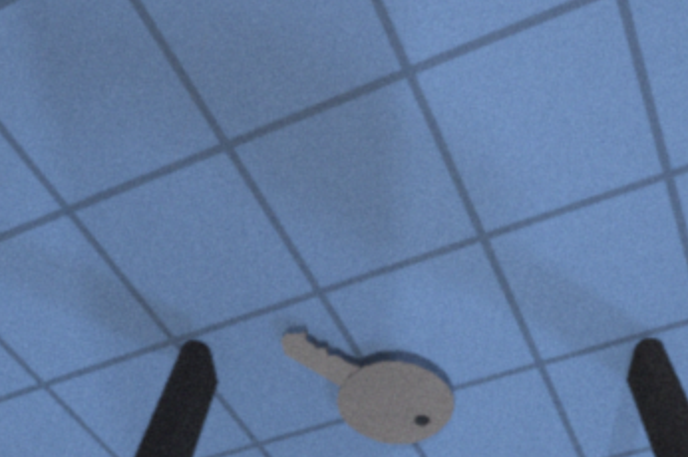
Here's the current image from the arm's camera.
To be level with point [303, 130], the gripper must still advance 6 millimetres.
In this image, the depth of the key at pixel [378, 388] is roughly 150 millimetres.
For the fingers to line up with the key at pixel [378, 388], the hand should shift 11 millimetres left.
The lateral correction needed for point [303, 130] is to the left.
